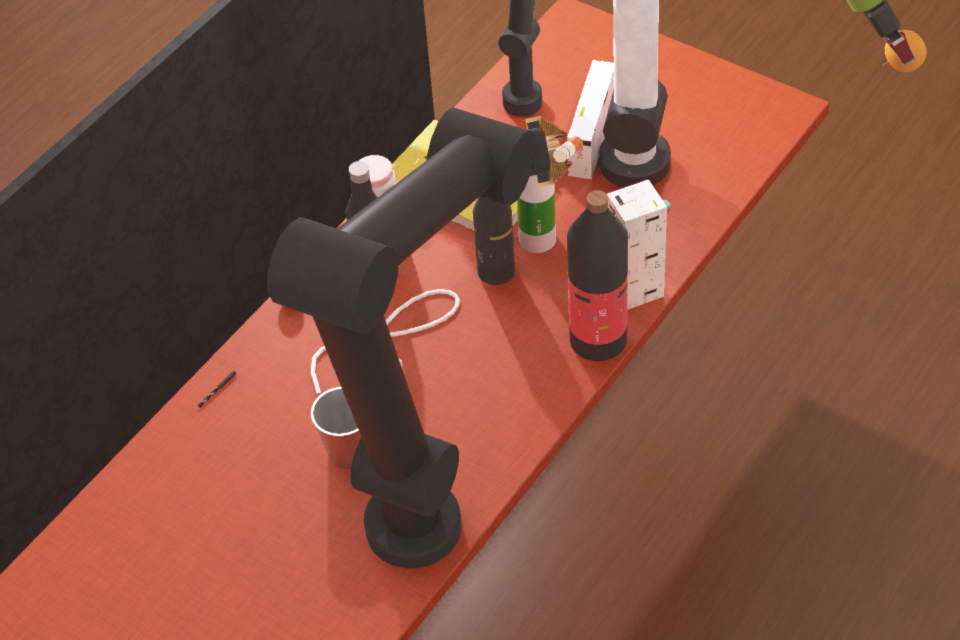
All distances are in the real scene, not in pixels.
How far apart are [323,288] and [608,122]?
1.01m

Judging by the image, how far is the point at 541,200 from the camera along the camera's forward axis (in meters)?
2.92

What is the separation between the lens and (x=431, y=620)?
336.8 centimetres

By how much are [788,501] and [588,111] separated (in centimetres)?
88.0

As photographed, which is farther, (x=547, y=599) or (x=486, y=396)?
(x=547, y=599)

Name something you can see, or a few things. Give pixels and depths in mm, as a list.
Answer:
- cup (336, 427): 2775 mm
- battery (568, 149): 2758 mm

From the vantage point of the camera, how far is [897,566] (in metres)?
3.39

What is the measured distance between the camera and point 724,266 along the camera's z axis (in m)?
3.87

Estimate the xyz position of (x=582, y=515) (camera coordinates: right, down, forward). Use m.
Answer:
(0.189, 0.361, 3.495)

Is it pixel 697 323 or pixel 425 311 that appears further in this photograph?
pixel 697 323

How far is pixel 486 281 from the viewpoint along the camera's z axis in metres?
2.97

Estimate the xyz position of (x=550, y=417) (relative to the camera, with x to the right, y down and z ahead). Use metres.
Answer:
(0.104, 0.144, 2.800)

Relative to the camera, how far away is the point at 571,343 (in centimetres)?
287.6

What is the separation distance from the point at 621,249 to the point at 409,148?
583mm

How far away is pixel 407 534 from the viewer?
2625mm

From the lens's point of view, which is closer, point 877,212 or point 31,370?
point 31,370

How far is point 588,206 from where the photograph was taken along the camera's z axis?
2656mm

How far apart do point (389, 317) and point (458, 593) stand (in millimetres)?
690
